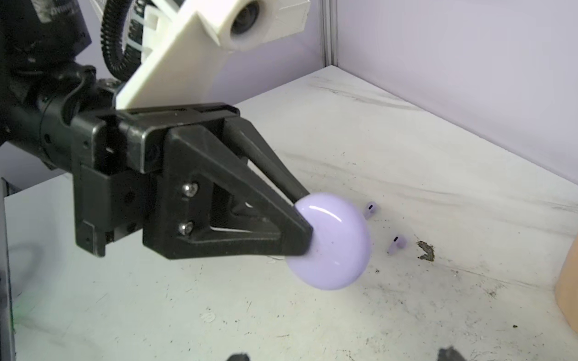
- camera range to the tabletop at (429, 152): 52.5 centimetres.
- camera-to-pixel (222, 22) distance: 14.2 centimetres.
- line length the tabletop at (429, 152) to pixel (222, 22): 47.6 centimetres.
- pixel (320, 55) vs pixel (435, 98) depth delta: 23.0 centimetres.
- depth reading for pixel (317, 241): 15.5 centimetres.
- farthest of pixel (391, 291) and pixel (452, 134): Pixel (452, 134).
